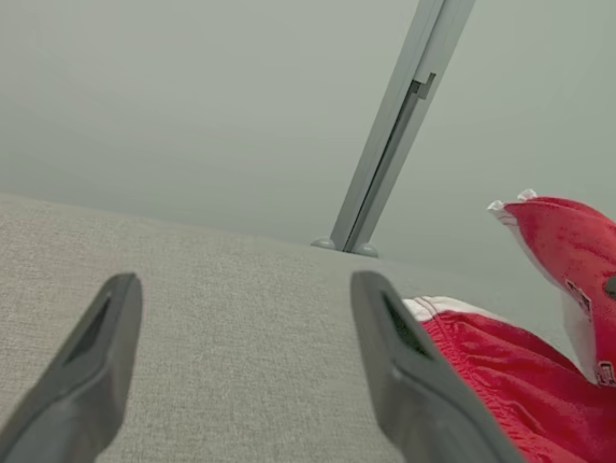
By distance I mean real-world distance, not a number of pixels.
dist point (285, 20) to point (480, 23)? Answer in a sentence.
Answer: The distance of point (285, 20) from point (480, 23) is about 0.253 metres.
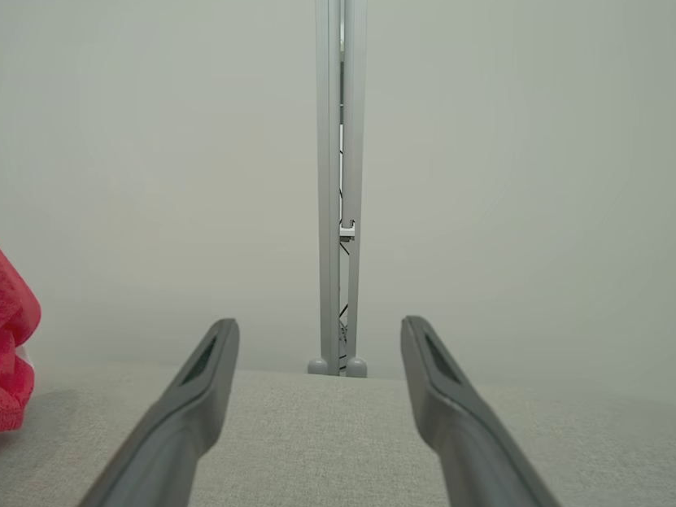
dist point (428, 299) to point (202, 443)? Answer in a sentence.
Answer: The distance of point (428, 299) from point (202, 443) is about 0.663 metres.
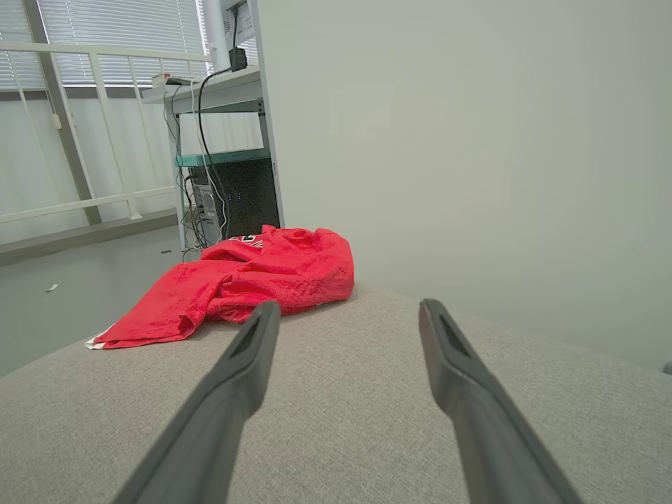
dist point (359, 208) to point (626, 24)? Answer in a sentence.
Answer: The distance of point (359, 208) from point (626, 24) is about 0.564 metres.
